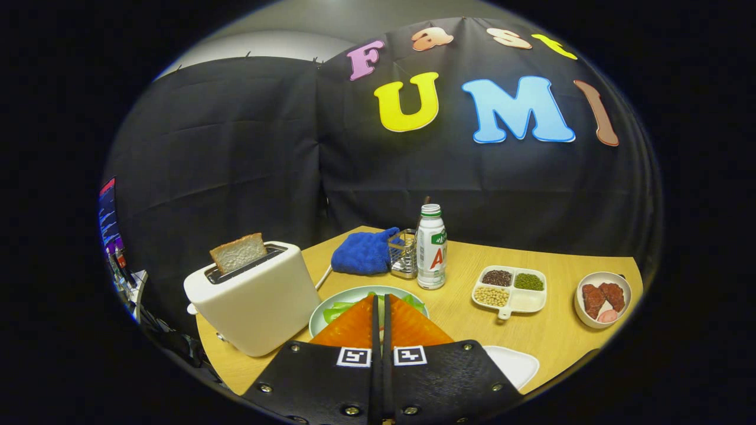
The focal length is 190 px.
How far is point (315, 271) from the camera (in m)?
0.518
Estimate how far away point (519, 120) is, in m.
0.436
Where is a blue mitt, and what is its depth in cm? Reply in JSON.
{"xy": [362, 251], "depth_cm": 50.4}
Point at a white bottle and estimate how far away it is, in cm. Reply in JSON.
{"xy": [432, 247], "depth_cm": 36.7}
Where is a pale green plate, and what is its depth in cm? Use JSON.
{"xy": [318, 318], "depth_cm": 29.4}
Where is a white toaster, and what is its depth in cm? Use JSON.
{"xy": [253, 297], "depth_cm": 20.2}
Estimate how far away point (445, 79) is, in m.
0.551
